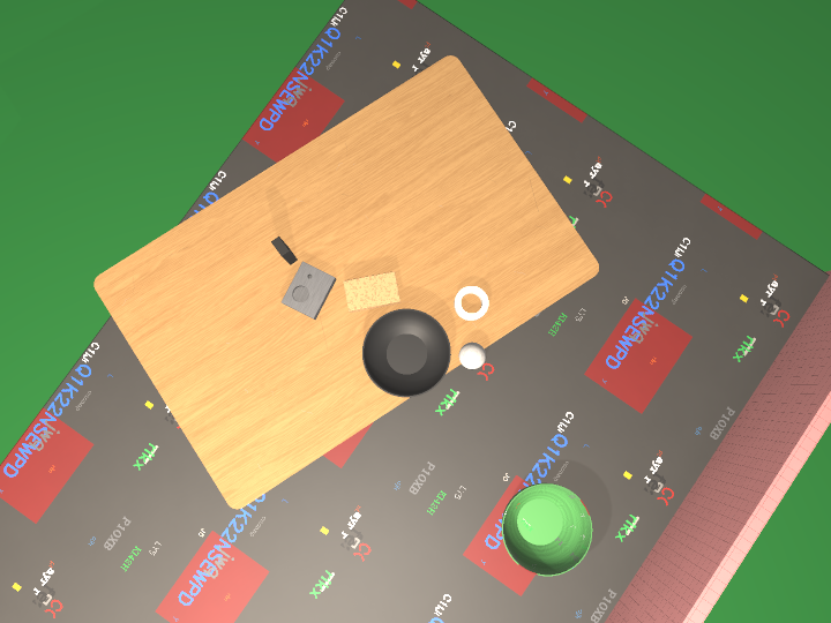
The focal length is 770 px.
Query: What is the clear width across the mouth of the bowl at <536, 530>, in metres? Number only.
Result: 0.122
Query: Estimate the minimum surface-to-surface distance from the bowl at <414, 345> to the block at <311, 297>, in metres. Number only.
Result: 0.084
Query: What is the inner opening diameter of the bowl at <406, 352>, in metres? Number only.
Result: 0.124
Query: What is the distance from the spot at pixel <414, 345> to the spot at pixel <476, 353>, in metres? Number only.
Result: 0.097
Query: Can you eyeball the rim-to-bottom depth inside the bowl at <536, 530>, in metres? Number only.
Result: 0.062
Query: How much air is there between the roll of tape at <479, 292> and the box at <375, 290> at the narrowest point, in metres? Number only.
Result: 0.080
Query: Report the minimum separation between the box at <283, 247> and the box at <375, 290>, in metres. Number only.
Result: 0.080
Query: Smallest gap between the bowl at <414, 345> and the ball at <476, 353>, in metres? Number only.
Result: 0.016
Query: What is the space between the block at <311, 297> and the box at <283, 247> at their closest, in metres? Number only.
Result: 0.011
